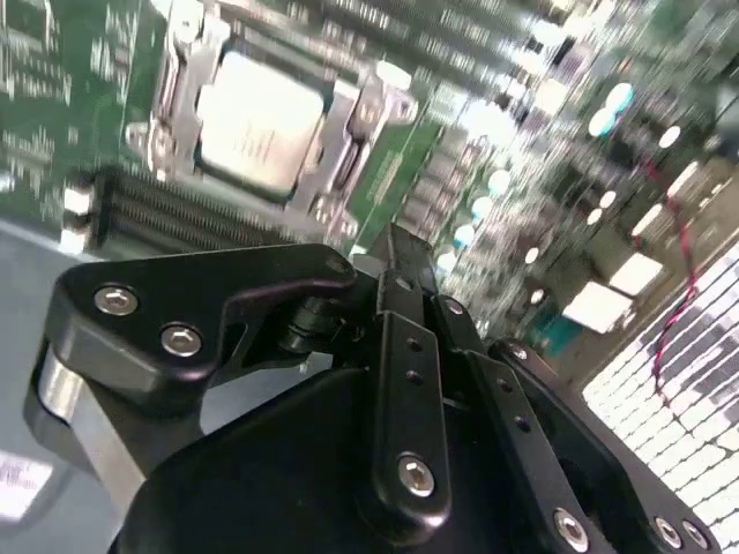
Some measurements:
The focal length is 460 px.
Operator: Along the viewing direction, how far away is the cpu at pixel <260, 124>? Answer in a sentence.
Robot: Measured from the camera, the cpu at pixel <260, 124> is 174 millimeters away.
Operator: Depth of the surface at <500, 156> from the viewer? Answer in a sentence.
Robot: The distance between the lens and the surface at <500, 156> is 183 millimeters.
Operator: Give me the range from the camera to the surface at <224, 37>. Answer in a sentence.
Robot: From the viewpoint of this photo, the surface at <224, 37> is 160 millimeters away.
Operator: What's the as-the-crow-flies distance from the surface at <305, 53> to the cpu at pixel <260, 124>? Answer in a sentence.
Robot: The vector from the surface at <305, 53> to the cpu at pixel <260, 124> has a length of 31 millimeters.
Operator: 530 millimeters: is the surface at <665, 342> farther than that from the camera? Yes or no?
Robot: no
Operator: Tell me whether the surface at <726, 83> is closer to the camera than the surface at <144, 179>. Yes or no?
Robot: yes
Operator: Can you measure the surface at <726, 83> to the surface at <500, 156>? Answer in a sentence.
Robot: The distance of the surface at <726, 83> from the surface at <500, 156> is about 81 millimeters.
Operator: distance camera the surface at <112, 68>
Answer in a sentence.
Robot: Relative to the camera, the surface at <112, 68> sits at a depth of 174 millimeters.
